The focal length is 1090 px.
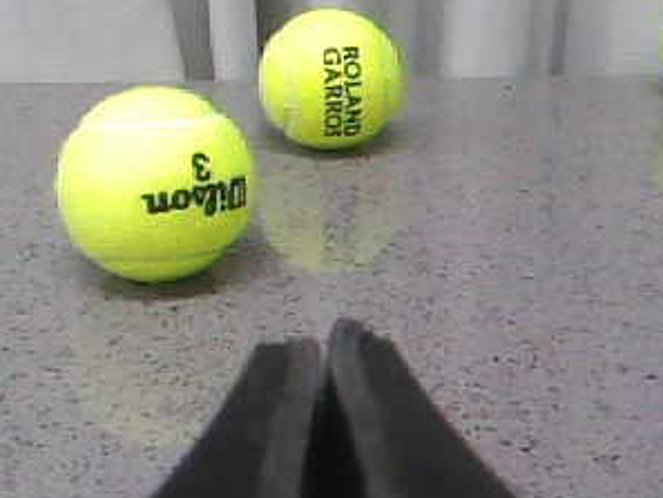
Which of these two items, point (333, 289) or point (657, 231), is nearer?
point (333, 289)

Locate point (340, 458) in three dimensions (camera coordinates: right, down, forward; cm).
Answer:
(0.1, 1.9, 10.4)

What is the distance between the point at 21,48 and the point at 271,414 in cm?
58.0

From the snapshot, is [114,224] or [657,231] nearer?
[114,224]

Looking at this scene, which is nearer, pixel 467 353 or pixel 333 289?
pixel 467 353

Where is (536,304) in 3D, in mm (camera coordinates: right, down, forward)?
(70, 19, 379)

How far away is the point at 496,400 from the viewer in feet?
1.054

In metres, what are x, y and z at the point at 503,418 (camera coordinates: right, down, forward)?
(0.048, 0.047, 0.313)

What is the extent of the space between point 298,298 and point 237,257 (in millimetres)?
41

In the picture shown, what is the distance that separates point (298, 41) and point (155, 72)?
7.02 inches

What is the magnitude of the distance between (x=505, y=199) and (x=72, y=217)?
0.627 feet

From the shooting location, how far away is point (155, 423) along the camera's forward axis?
0.309 meters

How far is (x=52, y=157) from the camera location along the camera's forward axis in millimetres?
520

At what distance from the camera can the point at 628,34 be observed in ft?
2.204

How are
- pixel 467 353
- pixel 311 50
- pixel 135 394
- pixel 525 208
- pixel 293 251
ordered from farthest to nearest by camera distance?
pixel 311 50, pixel 525 208, pixel 293 251, pixel 467 353, pixel 135 394

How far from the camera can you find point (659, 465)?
293 mm

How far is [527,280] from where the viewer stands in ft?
1.297

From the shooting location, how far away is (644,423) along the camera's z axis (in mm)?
311

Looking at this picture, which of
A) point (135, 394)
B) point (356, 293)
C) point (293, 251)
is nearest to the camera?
point (135, 394)

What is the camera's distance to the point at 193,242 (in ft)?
1.206

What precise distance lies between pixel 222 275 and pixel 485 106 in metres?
0.257

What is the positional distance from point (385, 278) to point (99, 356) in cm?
10.8

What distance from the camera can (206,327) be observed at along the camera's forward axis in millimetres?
362
